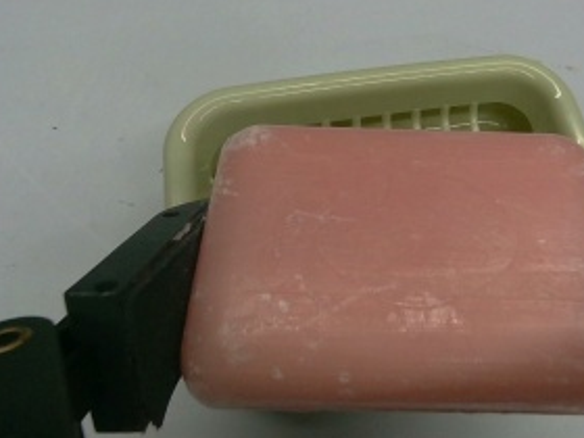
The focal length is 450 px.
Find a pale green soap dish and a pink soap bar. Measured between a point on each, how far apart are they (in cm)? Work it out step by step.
Pale green soap dish: pixel (499, 92), depth ≈ 14.5 cm
Pink soap bar: pixel (414, 286), depth ≈ 7.1 cm
Gap in the image plane ≈ 6.0 cm
Depth gap = 14.5 - 7.1 = 7.4 cm
Straight-line distance = sqrt(gap in the image plane^2 + depth gap^2) = sqrt(6.0^2 + 7.4^2) = 9.5 cm
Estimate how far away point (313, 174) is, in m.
0.081
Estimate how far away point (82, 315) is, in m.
0.061
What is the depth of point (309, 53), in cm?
17.8
